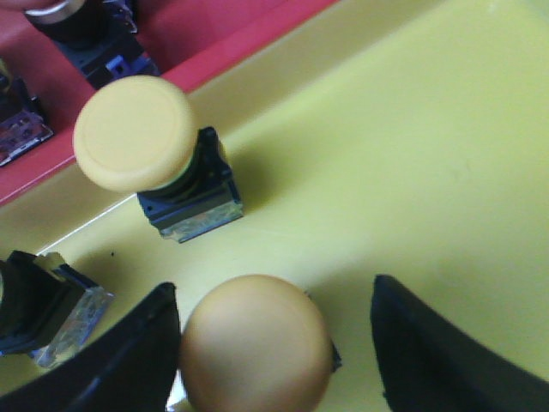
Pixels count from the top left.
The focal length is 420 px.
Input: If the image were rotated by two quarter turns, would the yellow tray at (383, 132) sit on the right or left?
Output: left
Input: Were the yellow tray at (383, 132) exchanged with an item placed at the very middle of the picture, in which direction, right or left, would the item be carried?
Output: right
